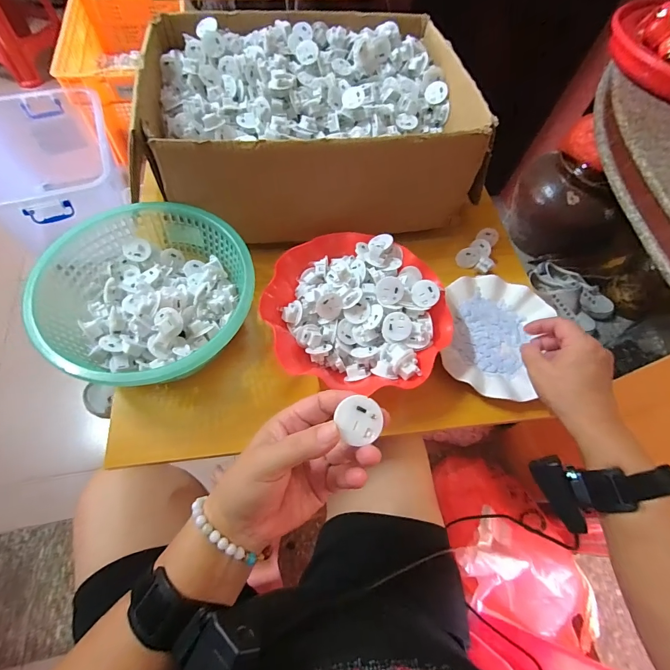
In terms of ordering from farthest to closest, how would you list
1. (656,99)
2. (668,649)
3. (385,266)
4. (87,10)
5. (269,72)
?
(87,10) → (656,99) → (269,72) → (385,266) → (668,649)

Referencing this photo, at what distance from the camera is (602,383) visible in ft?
1.19

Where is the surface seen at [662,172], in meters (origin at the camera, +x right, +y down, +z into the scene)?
(0.509, -0.253, 0.587)

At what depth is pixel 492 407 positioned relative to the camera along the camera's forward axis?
45.8cm

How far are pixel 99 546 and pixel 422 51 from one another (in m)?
0.82

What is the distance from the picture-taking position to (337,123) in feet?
1.74

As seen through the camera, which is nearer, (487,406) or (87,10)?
(487,406)

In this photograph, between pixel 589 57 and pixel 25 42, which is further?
pixel 25 42

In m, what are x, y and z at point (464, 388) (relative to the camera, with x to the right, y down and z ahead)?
(0.163, 0.069, 0.457)

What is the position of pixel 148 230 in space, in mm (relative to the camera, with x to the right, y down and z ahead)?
(-307, -169, 567)

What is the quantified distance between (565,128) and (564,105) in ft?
0.32

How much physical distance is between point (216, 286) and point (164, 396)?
0.15 m

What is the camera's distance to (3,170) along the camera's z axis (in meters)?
1.05

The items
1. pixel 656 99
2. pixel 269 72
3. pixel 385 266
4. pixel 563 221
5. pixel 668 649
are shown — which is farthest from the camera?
pixel 563 221

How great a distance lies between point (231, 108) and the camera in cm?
52.6

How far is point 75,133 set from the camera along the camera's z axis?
1.15 metres

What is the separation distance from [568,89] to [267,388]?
133.4 centimetres

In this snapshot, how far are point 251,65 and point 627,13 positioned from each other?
0.78 meters

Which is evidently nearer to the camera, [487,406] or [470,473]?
[487,406]

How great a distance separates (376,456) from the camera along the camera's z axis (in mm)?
231

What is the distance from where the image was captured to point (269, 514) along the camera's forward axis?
25.1cm

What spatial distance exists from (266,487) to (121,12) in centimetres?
197.5

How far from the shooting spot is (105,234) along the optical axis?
437mm
